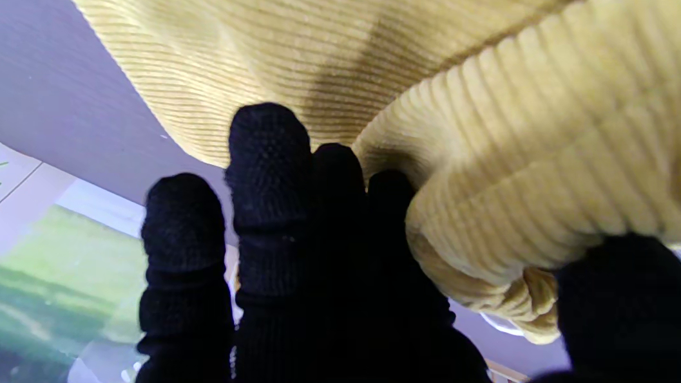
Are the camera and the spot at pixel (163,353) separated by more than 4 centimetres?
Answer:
yes
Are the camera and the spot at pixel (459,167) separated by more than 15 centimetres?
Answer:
no
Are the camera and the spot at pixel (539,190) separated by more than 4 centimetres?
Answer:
yes
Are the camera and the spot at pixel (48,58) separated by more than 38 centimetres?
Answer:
no
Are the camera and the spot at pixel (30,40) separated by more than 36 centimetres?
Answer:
no
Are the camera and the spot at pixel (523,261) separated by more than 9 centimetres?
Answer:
no
